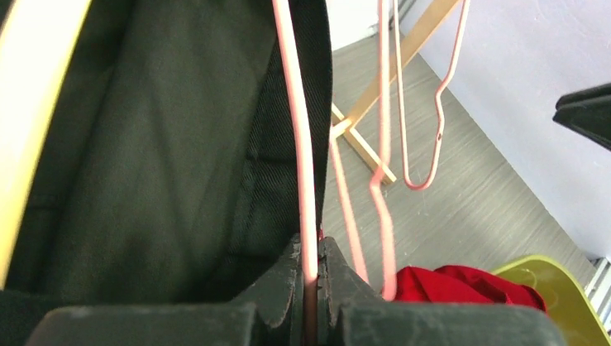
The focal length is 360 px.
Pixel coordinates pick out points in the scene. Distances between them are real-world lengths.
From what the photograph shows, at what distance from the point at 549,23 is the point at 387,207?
1.490 feet

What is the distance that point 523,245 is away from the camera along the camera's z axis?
712 millimetres

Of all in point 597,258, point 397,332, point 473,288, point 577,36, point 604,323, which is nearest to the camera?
point 397,332

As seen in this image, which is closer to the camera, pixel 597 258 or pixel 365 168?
pixel 365 168

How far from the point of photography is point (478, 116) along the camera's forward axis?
2.732 ft

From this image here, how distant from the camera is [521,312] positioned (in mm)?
32

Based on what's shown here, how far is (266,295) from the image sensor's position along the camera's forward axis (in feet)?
0.255

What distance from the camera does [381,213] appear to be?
2.041 ft

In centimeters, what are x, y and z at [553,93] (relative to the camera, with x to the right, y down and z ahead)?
(49.3, -15.8, 69.1)

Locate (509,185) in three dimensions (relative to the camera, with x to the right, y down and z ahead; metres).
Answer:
(0.450, 0.028, 0.769)

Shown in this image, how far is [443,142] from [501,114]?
0.164m

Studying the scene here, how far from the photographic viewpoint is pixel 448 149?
2.479 ft

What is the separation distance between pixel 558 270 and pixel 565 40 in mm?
424

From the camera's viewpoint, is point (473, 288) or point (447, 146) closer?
point (473, 288)

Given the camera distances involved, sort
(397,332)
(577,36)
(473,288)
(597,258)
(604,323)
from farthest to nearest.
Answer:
(597,258) > (604,323) > (577,36) > (473,288) > (397,332)

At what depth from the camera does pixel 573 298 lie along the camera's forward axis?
19.40 inches

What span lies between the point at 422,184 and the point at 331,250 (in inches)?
24.64

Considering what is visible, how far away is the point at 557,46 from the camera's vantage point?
2.141 ft

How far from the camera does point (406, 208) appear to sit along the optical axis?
66.2cm

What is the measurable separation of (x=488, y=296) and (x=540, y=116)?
0.516 meters

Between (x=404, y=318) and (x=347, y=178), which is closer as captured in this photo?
(x=404, y=318)

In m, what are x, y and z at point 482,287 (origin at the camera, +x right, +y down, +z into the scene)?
(0.203, 0.131, 0.400)
